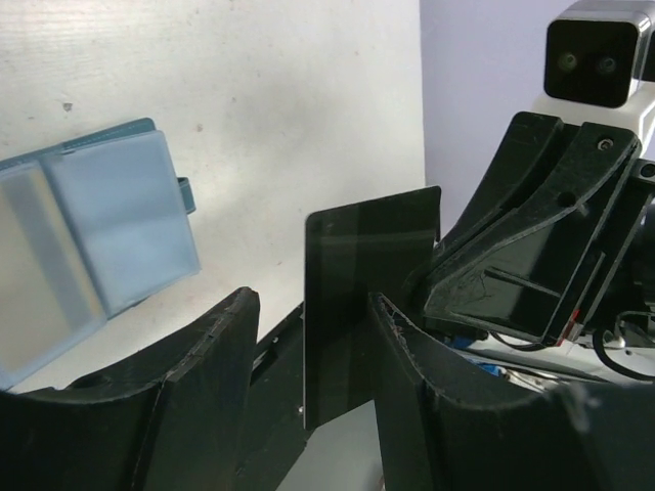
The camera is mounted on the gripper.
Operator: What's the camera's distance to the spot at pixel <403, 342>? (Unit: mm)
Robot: 97 millimeters.
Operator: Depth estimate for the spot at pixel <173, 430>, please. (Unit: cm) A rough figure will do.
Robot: 7 centimeters.
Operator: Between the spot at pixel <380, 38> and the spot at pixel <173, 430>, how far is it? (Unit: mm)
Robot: 570 millimeters.
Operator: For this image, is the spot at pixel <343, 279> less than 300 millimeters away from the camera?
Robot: Yes.
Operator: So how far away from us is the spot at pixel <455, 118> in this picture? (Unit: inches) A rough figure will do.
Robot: 29 inches.
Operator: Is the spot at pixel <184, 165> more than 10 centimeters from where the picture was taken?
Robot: Yes.
